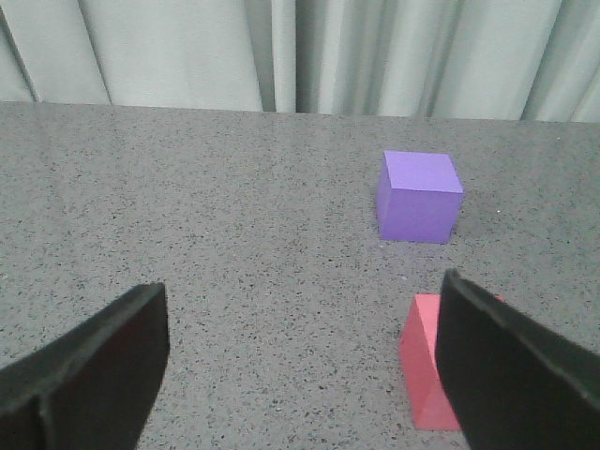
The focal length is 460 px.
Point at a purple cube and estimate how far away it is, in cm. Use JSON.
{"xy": [419, 196], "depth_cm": 39.0}
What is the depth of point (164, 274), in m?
0.377
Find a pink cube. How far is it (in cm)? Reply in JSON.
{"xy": [424, 360], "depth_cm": 27.3}
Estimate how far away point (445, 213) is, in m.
0.400
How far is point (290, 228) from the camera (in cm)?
42.9
